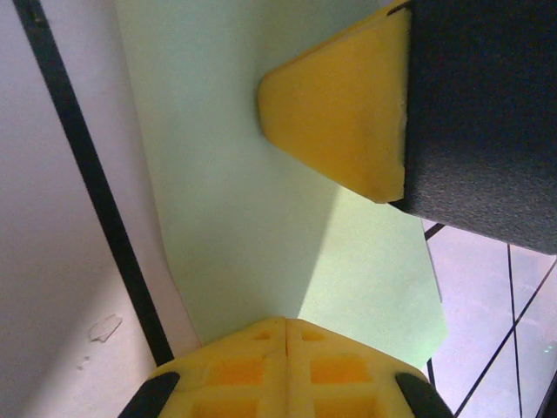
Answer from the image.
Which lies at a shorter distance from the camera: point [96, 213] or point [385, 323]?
Point [96, 213]

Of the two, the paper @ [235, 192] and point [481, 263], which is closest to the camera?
The paper @ [235, 192]

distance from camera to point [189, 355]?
0.071m

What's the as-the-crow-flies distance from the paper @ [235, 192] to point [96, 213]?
0.031m

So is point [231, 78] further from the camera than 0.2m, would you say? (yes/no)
No

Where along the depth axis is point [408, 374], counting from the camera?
0.064m

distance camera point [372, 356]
0.070m

